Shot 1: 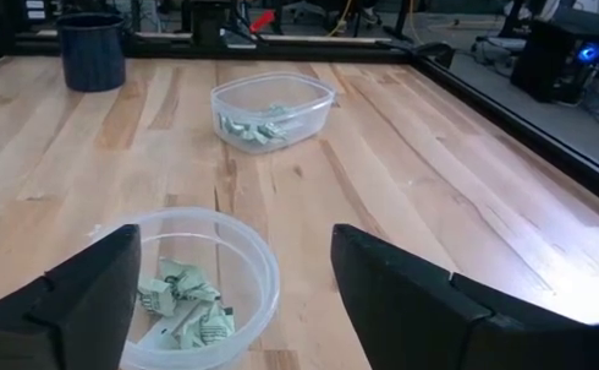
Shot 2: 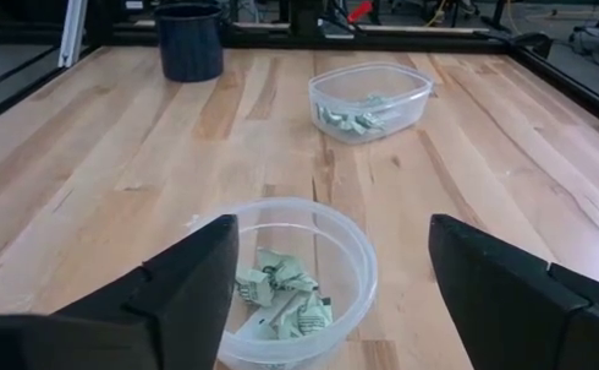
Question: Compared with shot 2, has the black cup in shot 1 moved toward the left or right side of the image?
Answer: left

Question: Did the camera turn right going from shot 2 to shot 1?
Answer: yes

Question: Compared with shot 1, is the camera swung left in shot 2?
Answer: yes

